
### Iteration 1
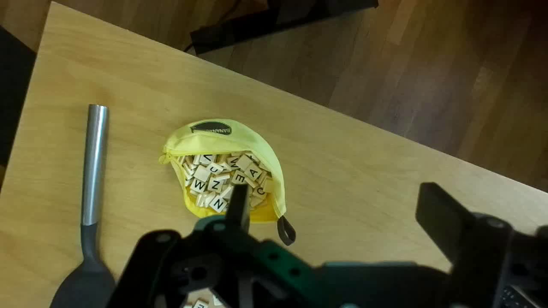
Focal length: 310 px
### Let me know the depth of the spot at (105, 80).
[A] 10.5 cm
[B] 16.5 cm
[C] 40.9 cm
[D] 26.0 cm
C


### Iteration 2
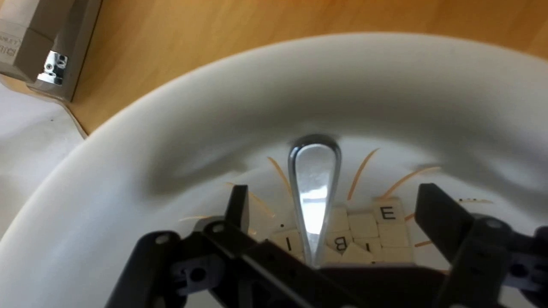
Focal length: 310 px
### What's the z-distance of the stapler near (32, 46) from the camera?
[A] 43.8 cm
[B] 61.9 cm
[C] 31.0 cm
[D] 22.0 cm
D

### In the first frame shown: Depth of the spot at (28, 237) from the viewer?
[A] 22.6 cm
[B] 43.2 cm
B


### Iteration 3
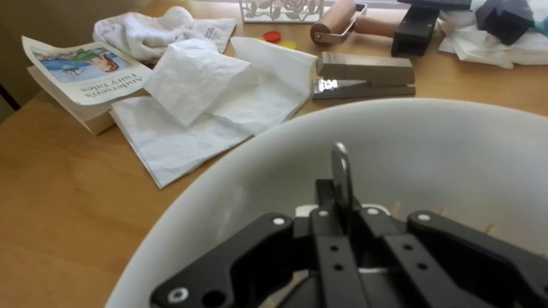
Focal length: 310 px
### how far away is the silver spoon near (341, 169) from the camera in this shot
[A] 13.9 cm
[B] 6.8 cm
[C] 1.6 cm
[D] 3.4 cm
A

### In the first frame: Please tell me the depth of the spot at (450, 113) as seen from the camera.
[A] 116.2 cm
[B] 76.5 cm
A

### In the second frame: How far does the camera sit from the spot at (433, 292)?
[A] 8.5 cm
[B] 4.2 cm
A


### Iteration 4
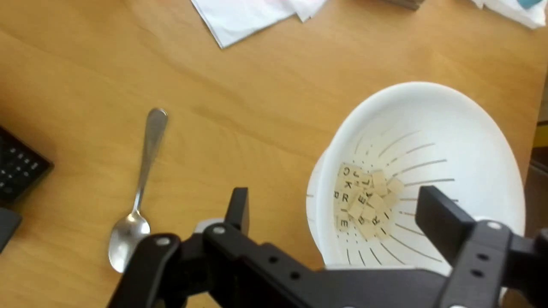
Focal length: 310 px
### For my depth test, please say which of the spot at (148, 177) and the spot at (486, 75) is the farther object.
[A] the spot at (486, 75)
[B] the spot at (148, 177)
A

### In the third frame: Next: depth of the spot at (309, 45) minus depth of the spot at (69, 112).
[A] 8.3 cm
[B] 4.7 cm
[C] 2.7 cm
A

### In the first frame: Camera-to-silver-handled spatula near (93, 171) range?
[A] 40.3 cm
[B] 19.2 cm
A

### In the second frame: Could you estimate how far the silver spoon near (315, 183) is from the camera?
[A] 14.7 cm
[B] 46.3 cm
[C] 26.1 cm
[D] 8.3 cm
A

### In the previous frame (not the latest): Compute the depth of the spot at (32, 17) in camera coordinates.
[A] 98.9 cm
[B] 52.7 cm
A

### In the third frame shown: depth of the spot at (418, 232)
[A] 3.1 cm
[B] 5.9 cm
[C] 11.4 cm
C

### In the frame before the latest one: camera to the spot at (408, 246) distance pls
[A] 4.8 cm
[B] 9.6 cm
B

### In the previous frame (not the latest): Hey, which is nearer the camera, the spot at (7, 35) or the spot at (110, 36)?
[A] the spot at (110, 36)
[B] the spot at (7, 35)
A

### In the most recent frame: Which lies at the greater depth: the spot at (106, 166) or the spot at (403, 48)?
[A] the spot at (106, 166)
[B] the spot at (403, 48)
B

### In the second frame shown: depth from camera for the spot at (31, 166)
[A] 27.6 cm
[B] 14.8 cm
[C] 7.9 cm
A

